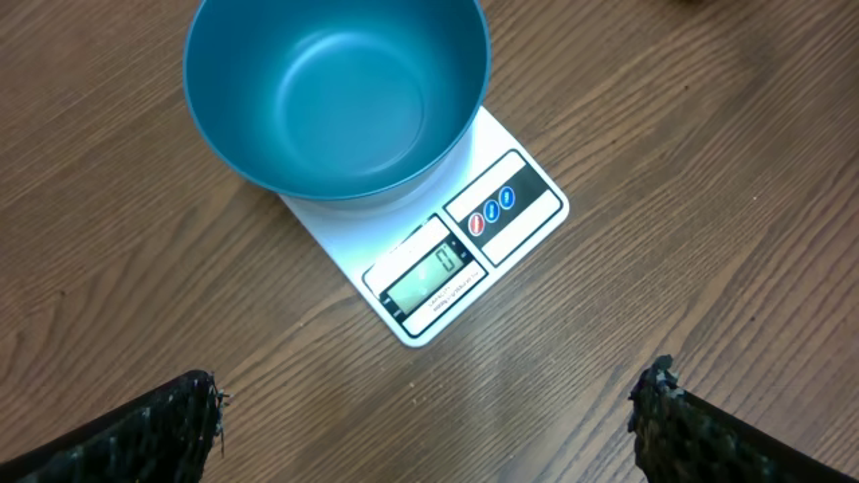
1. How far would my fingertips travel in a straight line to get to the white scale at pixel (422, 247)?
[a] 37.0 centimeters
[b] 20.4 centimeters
b
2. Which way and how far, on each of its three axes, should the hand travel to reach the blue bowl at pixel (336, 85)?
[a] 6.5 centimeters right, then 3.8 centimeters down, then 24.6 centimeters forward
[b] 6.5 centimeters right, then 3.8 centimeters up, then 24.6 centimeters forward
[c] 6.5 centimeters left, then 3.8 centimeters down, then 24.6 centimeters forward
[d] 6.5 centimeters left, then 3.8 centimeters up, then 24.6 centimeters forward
d
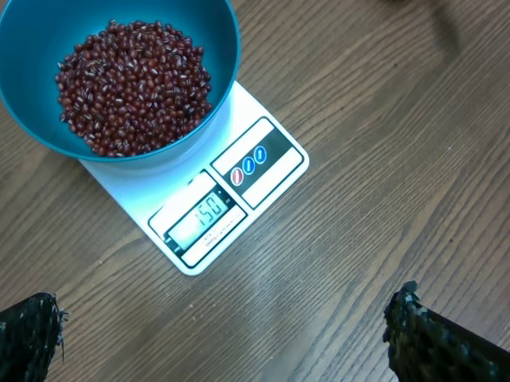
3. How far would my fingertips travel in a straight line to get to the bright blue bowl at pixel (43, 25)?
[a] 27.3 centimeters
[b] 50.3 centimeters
a
